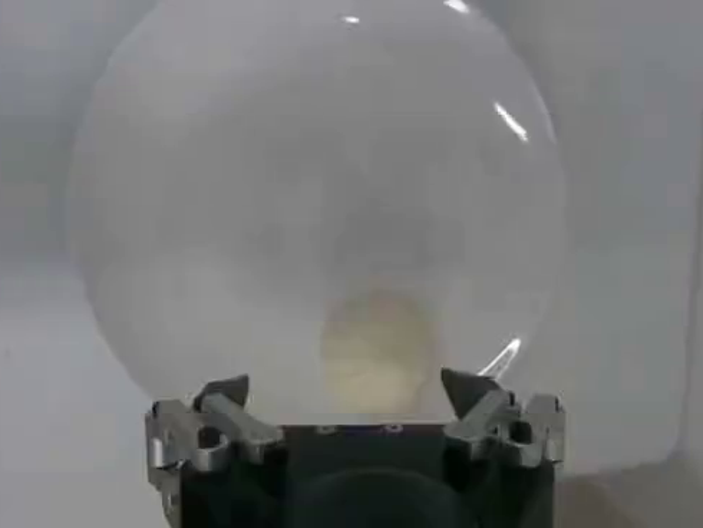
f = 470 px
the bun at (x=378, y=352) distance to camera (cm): 32.2
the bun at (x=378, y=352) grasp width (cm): 8.1
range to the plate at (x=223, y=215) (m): 0.291
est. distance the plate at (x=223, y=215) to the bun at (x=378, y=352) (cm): 13.8
